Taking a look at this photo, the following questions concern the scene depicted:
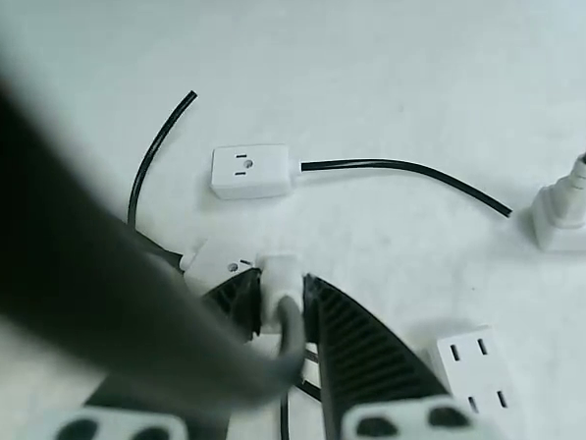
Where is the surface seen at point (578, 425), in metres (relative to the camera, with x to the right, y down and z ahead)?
(0.126, 0.091, 0.191)

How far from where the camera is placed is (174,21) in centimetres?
40.2

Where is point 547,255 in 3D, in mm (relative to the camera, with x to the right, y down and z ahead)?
(134, 19, 230)

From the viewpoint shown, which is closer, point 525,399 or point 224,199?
point 525,399

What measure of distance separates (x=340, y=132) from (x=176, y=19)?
0.209 m

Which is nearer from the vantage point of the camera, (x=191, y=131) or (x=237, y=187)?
(x=237, y=187)

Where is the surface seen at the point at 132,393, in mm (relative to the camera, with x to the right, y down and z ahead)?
(-29, 31, 81)

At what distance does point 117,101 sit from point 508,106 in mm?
293

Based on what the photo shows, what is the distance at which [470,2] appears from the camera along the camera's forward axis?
0.335 meters

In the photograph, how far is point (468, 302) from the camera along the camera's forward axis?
0.227 meters

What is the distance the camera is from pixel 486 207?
0.250 meters

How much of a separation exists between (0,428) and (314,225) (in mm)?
210

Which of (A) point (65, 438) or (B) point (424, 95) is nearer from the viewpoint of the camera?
(A) point (65, 438)

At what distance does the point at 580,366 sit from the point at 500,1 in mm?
265

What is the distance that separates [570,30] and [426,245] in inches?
7.61

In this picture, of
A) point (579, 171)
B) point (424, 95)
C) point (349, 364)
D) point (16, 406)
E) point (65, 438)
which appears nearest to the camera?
point (65, 438)

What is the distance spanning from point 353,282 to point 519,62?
0.629 feet

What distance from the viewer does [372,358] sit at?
3.75 inches

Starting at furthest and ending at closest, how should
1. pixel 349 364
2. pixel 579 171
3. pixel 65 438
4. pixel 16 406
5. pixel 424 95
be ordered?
pixel 424 95
pixel 16 406
pixel 579 171
pixel 349 364
pixel 65 438

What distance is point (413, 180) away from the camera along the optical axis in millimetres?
269

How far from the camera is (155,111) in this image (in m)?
0.348

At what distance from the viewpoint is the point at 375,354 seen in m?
0.096

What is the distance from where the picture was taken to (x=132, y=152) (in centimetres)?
33.1
